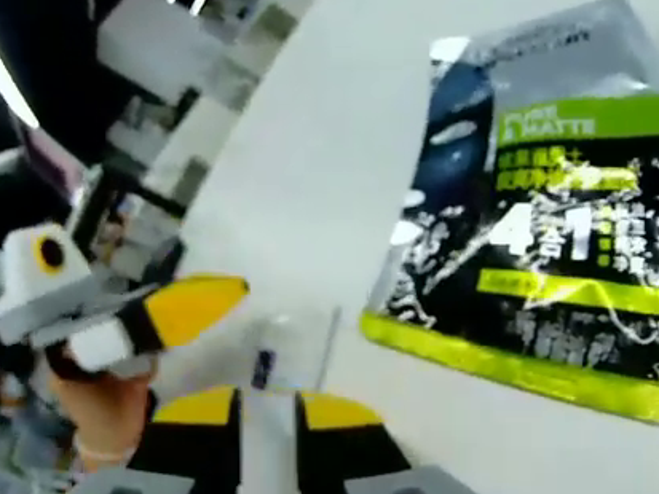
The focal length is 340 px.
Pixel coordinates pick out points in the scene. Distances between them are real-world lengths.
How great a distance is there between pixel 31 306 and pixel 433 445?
0.699ft

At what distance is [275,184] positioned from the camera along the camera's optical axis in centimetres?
27.5

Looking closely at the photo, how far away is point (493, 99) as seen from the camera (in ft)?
0.40

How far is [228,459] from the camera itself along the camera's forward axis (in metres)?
0.07

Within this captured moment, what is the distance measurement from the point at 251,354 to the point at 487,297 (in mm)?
138

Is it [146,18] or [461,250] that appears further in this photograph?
[146,18]

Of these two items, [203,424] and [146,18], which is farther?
[146,18]

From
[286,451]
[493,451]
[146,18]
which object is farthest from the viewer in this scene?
[146,18]

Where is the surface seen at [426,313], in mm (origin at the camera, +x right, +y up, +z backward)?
(34, -23, -112)

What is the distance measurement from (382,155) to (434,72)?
59 mm

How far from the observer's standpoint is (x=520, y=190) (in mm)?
100

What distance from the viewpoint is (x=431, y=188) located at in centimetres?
13.6

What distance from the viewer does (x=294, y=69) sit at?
1.357 ft

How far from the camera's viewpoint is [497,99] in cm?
12.2

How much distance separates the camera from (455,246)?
0.12m

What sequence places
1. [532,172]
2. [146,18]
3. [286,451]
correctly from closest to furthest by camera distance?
[532,172] → [286,451] → [146,18]

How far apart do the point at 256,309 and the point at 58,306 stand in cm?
13.1

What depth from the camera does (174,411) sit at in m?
0.08

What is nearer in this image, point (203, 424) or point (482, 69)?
point (203, 424)

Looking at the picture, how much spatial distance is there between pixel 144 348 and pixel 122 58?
4655mm

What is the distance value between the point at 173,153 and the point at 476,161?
6.779 ft

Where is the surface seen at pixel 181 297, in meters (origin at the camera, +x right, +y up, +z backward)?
(-0.071, -0.025, -0.152)

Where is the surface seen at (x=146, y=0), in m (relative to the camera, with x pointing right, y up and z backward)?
(-2.164, 3.177, -2.982)
